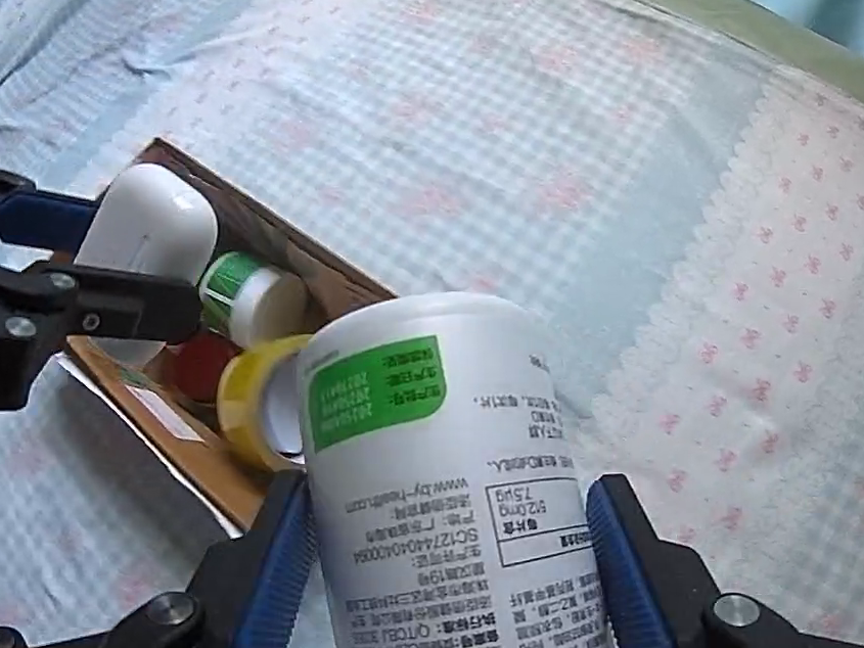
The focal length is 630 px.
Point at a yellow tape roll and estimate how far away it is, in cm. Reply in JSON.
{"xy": [254, 398], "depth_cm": 37.2}
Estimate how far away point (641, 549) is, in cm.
9.0
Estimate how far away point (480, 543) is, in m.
0.092
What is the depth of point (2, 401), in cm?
10.4
